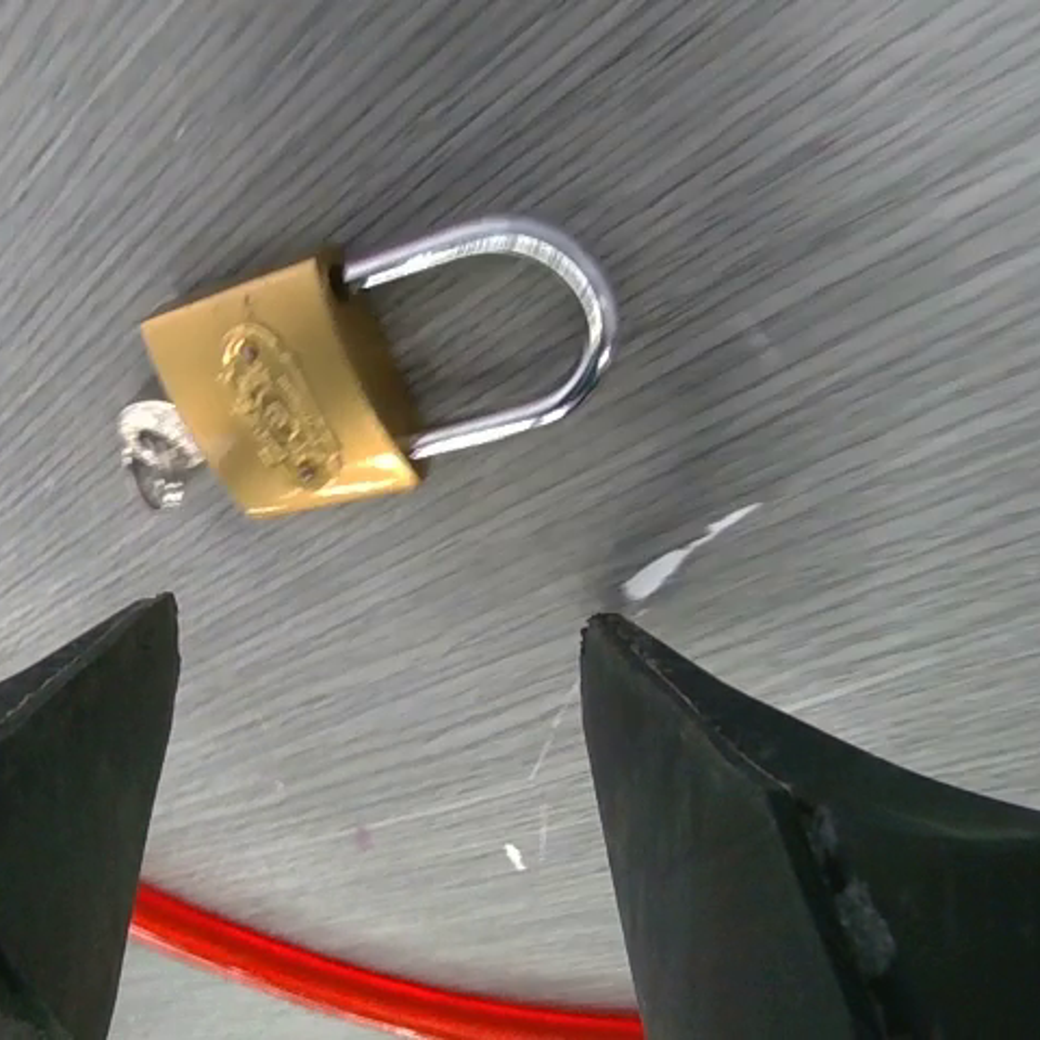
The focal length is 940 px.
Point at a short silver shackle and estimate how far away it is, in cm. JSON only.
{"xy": [538, 326], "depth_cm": 12.9}
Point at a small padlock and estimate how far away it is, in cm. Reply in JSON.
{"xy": [300, 412], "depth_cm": 13.4}
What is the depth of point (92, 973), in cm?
11.1
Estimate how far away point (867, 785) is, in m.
0.078
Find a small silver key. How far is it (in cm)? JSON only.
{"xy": [154, 460], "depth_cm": 16.5}
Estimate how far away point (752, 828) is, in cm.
7.9
